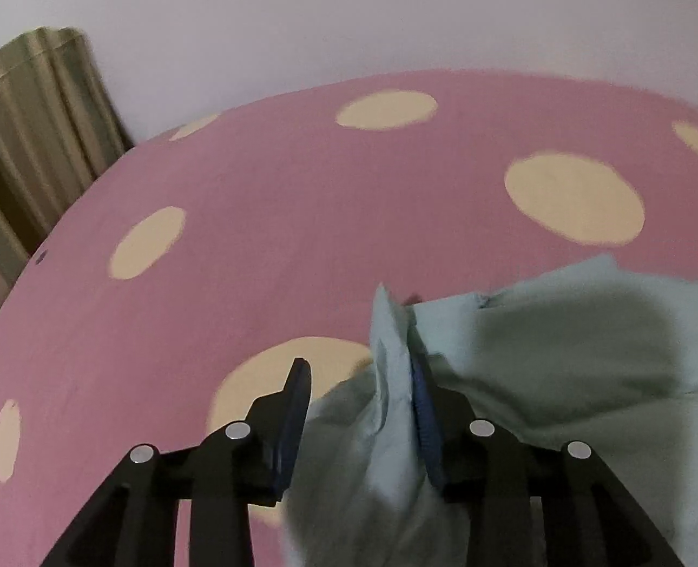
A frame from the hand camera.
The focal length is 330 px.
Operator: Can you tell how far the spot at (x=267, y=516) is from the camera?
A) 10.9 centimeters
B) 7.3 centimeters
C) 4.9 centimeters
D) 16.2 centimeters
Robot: A)
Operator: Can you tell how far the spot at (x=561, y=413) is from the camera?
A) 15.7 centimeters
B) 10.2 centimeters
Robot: B)
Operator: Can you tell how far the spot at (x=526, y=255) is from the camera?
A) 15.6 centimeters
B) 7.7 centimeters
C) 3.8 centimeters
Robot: A)
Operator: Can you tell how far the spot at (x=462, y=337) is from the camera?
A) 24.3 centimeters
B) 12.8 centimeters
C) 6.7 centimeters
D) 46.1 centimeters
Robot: B)
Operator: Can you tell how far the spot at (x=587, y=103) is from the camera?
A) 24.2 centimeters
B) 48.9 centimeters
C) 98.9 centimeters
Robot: A)
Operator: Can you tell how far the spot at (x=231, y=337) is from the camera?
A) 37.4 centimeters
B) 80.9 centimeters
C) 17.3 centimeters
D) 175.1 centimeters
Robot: C)
